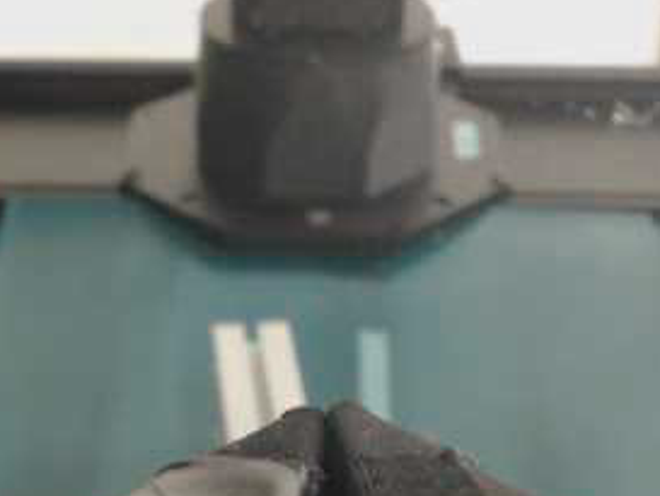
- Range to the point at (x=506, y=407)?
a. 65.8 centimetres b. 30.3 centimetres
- a
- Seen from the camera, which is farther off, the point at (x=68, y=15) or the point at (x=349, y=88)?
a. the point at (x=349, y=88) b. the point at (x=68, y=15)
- b
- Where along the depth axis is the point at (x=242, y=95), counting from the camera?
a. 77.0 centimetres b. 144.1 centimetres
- a
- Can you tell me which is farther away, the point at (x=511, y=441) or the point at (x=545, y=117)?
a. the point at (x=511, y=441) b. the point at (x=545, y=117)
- b
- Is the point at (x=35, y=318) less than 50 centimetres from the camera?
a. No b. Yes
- a
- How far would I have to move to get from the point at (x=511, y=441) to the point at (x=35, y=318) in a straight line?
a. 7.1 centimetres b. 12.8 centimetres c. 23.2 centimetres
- c
